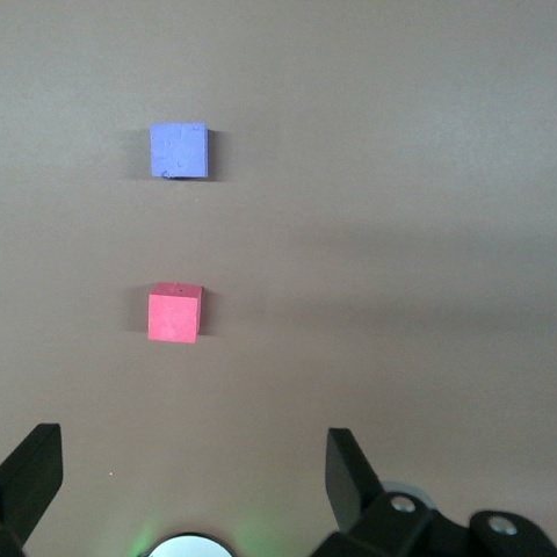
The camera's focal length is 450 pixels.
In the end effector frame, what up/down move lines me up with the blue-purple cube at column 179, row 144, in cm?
18.8 cm up
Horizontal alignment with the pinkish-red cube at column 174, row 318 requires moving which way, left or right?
left
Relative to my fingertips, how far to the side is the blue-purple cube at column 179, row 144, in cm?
4.0 cm left
